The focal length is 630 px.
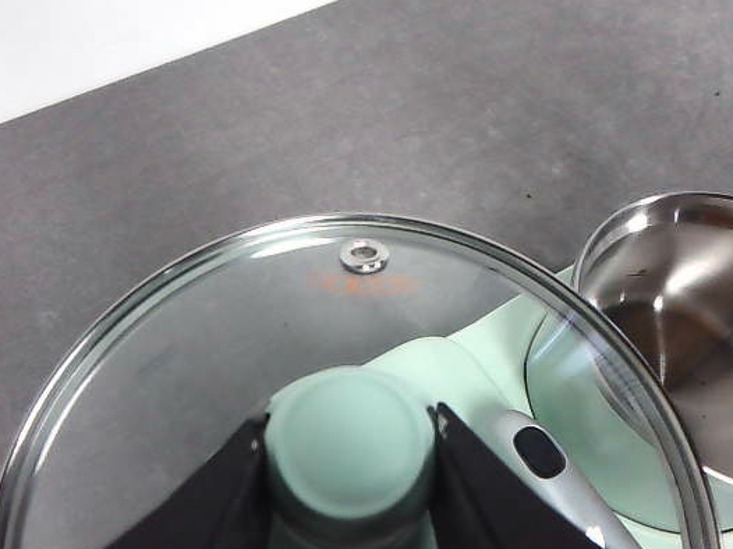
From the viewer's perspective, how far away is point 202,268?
167mm

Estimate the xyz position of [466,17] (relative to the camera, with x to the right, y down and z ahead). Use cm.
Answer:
(9.8, -25.4, 63.1)

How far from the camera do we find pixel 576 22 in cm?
63.1

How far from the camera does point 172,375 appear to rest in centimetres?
15.6

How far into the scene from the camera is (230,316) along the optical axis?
6.52 inches

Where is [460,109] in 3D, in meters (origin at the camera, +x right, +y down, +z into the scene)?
(0.083, -0.146, 0.563)

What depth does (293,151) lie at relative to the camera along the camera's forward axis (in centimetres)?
53.1

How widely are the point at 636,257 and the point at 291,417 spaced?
294mm

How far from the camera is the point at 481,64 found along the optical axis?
1.951 feet

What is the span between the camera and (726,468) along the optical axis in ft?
1.165

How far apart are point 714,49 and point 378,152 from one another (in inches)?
13.88

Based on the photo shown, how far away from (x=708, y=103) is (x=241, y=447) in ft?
1.990

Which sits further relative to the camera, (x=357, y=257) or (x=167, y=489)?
(x=357, y=257)

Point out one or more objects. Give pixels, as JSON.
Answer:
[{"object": "lid", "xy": [312, 360]}]

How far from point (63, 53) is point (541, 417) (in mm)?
457

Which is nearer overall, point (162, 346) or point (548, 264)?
point (162, 346)

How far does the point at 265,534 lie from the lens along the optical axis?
4.27 inches

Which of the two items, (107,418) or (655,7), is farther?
(655,7)
